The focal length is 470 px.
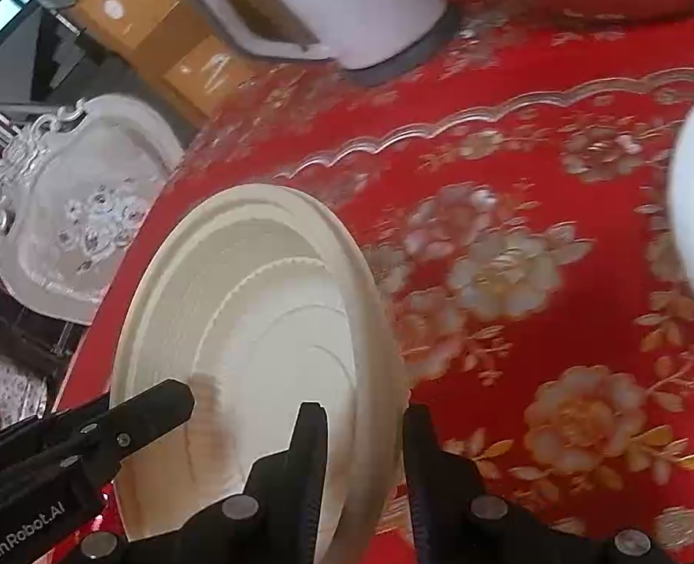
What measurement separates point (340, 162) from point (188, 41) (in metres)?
0.956

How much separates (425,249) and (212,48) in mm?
1073

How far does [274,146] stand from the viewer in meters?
0.495

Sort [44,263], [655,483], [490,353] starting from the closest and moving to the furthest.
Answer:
[655,483] → [490,353] → [44,263]

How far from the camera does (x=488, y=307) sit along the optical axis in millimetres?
223

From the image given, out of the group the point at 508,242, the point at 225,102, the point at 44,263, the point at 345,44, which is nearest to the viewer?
the point at 508,242

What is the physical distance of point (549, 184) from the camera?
0.780ft

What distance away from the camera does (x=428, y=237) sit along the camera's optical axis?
0.275 meters

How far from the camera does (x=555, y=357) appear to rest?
188 millimetres

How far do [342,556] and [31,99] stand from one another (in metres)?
4.642

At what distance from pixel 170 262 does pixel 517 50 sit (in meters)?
0.297

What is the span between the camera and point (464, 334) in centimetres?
22.5

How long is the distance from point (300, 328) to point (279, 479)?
0.094 metres

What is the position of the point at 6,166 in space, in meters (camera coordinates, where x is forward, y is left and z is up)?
(0.771, 0.703, 0.242)

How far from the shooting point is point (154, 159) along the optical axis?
35.20 inches

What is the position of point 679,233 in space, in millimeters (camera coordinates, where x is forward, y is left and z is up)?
(125, -107, 17)

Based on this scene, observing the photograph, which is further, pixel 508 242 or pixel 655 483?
pixel 508 242

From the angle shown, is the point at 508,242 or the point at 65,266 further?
the point at 65,266

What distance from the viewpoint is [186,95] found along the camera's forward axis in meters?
1.259

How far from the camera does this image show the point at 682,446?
0.439ft

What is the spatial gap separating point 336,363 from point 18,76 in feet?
15.790

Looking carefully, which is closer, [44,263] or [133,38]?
[44,263]

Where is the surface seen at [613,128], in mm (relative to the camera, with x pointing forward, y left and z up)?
(226, -149, 87)
